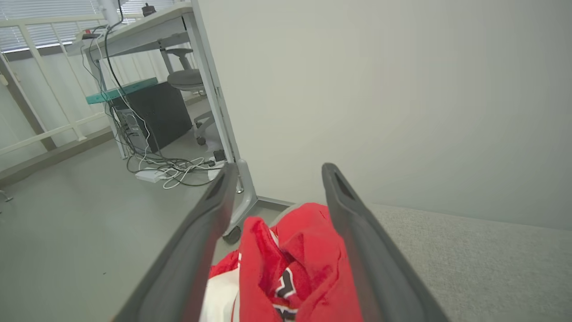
Let me know the depth of point (63, 38).
(A) 1.686 m
(B) 0.847 m
A
Judge whether the dark computer tower located at (156, 112) lies more than 3.2 m away from the camera.
(A) No
(B) Yes
A
distance from camera to the desk located at (147, 25)?
(A) 0.745 m
(B) 0.464 m
A
How far is point (172, 207) from where the picture was taken?
(A) 1.635 m
(B) 2.522 m
(C) 1.060 m
C
Find the distance between the pale partition wall located at (380, 89) and the camera.
(A) 0.999 m
(B) 0.493 m
B
Which one is farther, camera-wise: point (296, 58) or point (120, 163)?
(A) point (296, 58)
(B) point (120, 163)
B
I want to know how far point (165, 88) is from the camera.
(A) 0.862 m
(B) 2.857 m
(C) 1.570 m
C
When you look at this picture and think about how far things are from the camera, which would you say is nearer, point (449, 34) or point (51, 208)?
(A) point (51, 208)
(B) point (449, 34)
B
